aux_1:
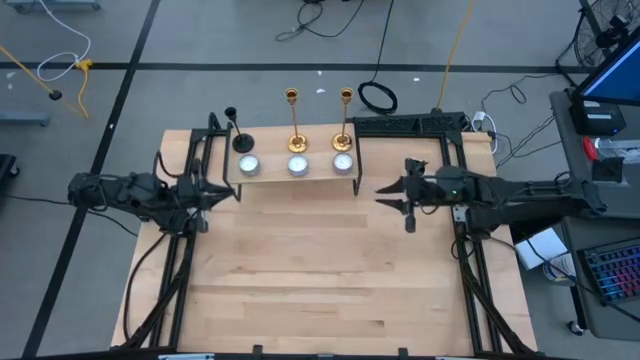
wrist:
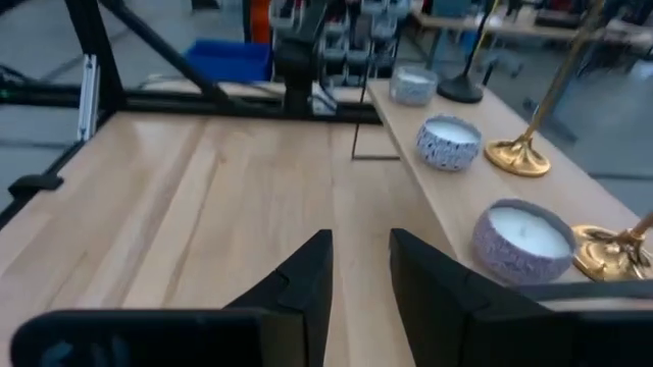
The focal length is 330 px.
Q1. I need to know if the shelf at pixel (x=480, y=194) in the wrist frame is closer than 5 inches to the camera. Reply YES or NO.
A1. NO

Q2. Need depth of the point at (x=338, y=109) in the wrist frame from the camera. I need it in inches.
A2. 27.5

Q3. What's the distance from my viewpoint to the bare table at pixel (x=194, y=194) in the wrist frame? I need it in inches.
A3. 19.1

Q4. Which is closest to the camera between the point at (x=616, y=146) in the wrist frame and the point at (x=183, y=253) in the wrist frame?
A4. point at (x=183, y=253) in the wrist frame

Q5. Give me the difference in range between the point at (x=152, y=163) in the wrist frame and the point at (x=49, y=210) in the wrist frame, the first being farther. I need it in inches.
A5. 3.8

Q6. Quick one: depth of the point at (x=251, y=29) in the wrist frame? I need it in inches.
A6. 98.0

